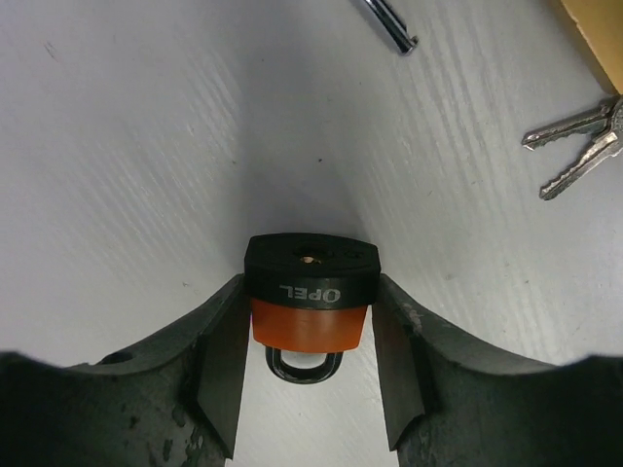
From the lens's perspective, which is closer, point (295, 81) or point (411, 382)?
point (411, 382)

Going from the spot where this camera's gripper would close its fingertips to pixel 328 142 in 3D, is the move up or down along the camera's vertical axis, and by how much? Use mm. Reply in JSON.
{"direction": "up", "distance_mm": 48}

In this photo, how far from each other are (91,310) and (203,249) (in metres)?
0.06

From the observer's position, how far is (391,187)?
0.13 metres

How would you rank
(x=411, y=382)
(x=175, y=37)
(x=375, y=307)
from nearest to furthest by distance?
1. (x=411, y=382)
2. (x=175, y=37)
3. (x=375, y=307)

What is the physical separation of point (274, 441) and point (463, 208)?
16.1 cm

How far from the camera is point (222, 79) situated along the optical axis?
0.375ft

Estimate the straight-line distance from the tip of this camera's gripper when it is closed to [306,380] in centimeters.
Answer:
4.1

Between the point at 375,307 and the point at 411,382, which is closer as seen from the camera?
the point at 411,382

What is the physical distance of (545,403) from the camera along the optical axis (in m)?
0.04

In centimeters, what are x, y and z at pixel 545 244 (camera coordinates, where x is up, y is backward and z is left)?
(-0.4, -13.9, -8.4)

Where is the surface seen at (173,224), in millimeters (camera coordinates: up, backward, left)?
(3, -140, 53)

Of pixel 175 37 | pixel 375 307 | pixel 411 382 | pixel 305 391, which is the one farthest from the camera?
pixel 305 391

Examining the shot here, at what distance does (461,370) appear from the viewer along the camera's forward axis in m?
0.06

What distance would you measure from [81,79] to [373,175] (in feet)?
0.32

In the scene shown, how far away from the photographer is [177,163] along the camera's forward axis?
128 millimetres

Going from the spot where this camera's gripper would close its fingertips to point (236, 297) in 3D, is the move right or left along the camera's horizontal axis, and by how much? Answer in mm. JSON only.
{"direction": "left", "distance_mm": 23}

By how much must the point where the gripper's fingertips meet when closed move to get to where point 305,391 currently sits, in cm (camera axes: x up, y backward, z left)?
(-5.8, -3.5, 0.4)

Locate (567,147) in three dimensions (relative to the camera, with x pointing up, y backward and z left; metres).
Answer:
(0.027, -0.121, -0.080)

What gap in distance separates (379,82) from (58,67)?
0.320 feet

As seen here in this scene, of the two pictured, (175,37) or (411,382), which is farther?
(175,37)

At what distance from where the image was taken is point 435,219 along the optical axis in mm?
135

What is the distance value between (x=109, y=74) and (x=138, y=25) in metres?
0.02

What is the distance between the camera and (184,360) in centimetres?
7.3

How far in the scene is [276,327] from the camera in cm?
13.1

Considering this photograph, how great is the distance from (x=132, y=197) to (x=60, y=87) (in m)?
0.04

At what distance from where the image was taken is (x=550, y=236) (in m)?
0.14
